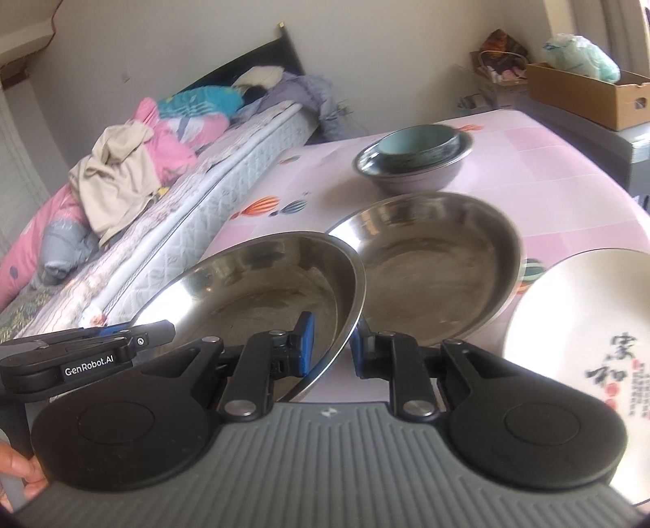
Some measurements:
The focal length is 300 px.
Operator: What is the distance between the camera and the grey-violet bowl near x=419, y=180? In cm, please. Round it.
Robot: 34 cm
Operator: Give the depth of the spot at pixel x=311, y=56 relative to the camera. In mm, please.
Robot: 1644 mm
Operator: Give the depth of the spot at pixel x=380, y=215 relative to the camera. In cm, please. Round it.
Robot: 32 cm
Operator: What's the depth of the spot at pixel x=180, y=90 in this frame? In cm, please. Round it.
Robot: 190 cm
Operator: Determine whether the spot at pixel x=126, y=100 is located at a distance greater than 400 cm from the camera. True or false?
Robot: false
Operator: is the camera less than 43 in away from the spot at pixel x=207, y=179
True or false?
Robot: true
